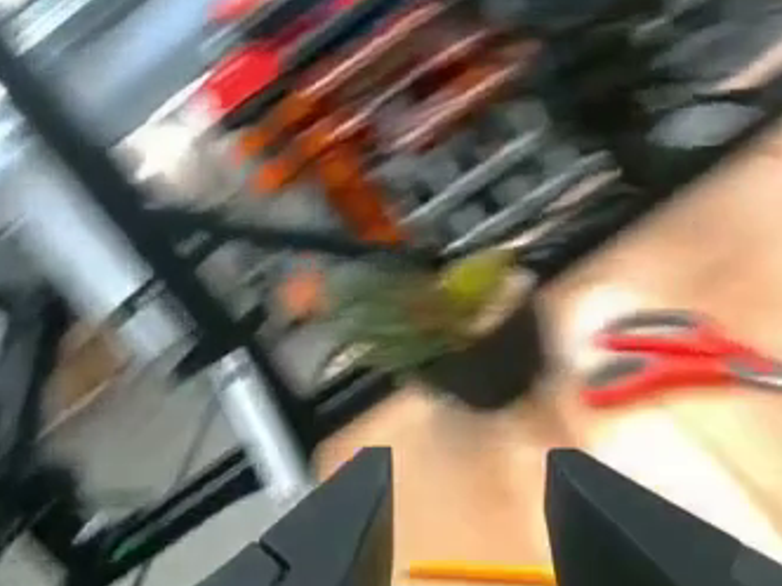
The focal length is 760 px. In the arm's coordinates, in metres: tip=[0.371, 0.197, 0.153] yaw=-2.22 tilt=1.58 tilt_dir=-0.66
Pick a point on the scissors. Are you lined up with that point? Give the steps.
Scissors: pixel (733, 361)
Going straight down, the gripper lands: below the image
Offset right in the image: about 0.075 m
Offset up in the image: about 0.254 m
Image right, in the arm's axes = (cos(yaw), sin(yaw)) = (cos(-2.22), sin(-2.22)) = (-0.605, -0.797)
Image up, in the arm's axes = (-sin(yaw), cos(yaw)) = (0.797, -0.605)
Move = offset right * image right + offset up * image up = 0.075 * (-0.605, -0.797) + 0.254 * (0.797, -0.605) = (0.157, -0.213) m
Goal = tip + move = (0.371, 0.197) + (0.157, -0.213) = (0.528, -0.016) m
Length of the move = sqrt(0.157^2 + (-0.213)^2) = 0.265 m
Lined up (within 0.02 m)? 0.265 >= 0.02, so no
